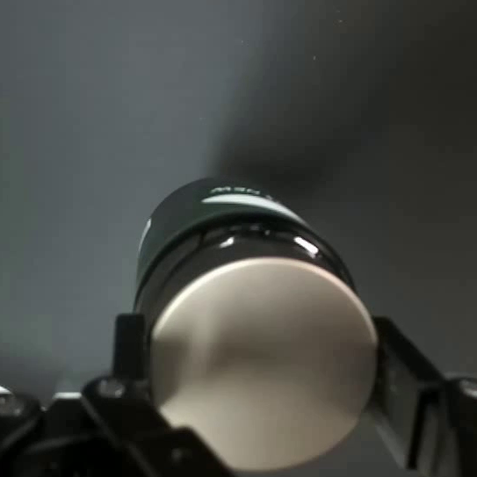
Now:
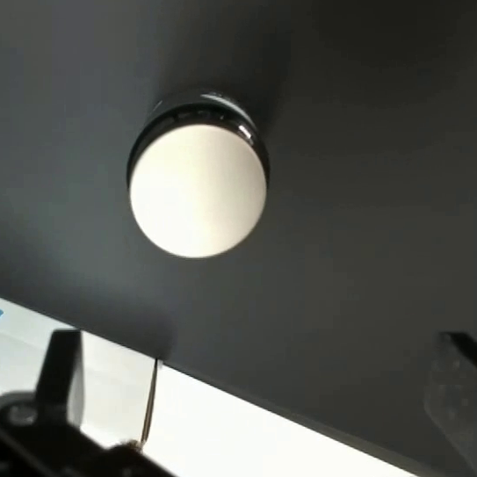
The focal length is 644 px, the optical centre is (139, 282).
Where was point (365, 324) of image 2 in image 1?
hidden
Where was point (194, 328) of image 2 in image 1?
hidden
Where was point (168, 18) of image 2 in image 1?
[50, 79]
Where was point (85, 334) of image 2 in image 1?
out of view
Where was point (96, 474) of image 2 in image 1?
on the gripper
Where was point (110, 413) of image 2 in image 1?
out of view
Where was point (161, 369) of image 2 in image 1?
hidden
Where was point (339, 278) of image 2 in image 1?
hidden
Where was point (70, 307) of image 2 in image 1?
out of view
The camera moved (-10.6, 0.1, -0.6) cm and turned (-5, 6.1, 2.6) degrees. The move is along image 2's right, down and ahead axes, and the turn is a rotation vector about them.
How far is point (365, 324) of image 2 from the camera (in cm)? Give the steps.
Same point in image 1: hidden, so can't triangulate
Depth by eye ≈ 40.0 cm
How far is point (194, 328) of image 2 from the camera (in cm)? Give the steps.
Same point in image 1: hidden, so can't triangulate
Depth by eye ≈ 41.2 cm
